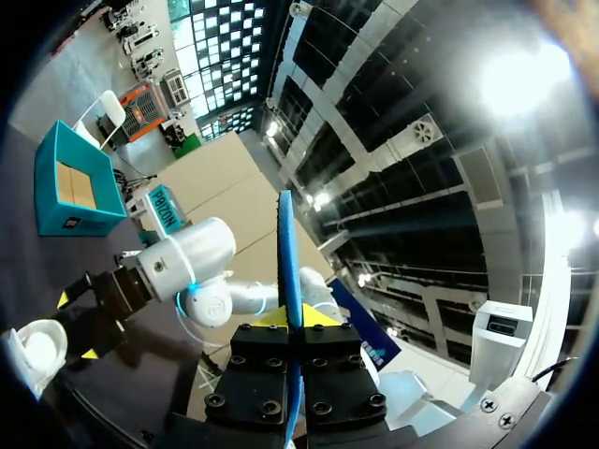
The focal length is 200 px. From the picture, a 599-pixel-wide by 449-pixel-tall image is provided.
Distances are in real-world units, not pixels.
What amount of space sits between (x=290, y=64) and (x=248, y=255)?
6.547 m

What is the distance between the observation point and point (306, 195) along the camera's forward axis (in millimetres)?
8388

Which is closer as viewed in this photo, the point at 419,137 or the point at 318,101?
the point at 419,137

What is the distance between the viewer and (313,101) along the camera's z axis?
533.0cm

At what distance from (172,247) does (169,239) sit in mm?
19

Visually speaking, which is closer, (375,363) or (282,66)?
(375,363)

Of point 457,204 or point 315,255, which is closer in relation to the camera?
point 315,255

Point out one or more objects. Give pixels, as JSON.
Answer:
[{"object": "insole", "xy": [289, 253]}]

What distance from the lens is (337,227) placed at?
808.2 cm

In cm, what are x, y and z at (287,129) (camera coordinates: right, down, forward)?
(-40.2, -408.0, 737.0)

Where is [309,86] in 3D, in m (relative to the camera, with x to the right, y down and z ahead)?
(0.368, -4.499, 5.053)

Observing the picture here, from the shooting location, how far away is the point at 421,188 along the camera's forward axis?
168.58 inches

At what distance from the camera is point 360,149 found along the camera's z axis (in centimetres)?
500.1

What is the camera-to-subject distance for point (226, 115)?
7.396 metres

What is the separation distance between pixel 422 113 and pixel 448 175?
1.523 metres

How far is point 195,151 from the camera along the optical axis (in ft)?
7.391

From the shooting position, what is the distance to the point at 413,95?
3.017m

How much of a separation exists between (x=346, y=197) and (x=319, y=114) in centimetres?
308.3
